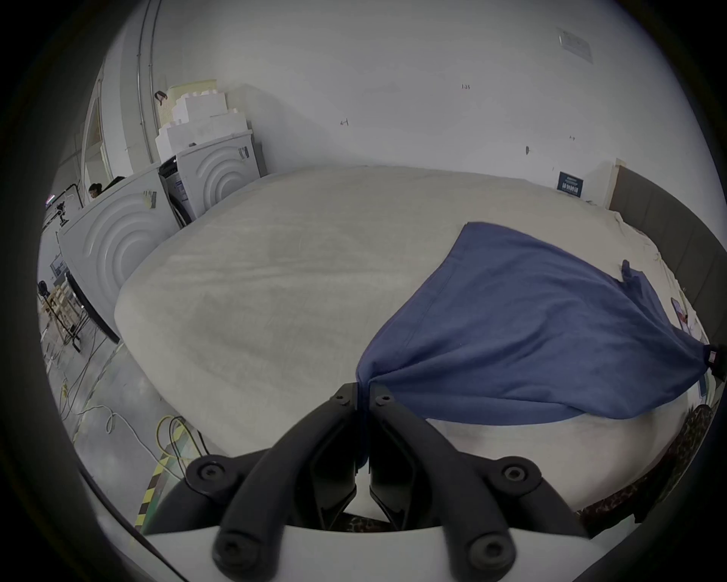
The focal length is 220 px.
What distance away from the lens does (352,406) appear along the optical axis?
3.31 inches

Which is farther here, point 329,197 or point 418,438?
point 329,197

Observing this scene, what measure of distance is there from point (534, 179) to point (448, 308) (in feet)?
3.80

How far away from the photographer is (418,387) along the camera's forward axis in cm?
18.3

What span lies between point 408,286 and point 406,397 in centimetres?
15.7

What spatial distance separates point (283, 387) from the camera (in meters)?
0.20

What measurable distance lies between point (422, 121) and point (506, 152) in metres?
0.46

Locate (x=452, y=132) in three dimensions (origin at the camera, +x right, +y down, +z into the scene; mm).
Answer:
(443, -800, 821)

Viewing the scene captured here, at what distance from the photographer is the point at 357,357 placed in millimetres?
222

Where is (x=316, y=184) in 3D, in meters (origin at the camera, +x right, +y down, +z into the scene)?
(-0.181, -0.408, 0.742)

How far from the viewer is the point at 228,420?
0.17 m

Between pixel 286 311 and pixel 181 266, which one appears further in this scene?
pixel 181 266

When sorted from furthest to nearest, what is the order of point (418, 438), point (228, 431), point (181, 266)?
point (181, 266), point (228, 431), point (418, 438)

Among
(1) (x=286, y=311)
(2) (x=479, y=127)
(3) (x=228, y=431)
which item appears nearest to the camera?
(3) (x=228, y=431)

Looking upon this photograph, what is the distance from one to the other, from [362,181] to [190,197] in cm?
84.0

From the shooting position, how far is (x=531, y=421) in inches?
5.58

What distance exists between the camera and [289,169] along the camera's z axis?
1.22 m

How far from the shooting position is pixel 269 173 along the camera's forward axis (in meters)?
1.29

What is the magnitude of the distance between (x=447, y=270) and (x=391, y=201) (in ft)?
1.00

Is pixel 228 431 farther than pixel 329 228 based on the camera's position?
No

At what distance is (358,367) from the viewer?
20.7 centimetres

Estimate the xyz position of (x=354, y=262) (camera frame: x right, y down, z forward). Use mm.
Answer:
(-15, -48, 346)

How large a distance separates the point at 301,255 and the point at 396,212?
0.24 meters
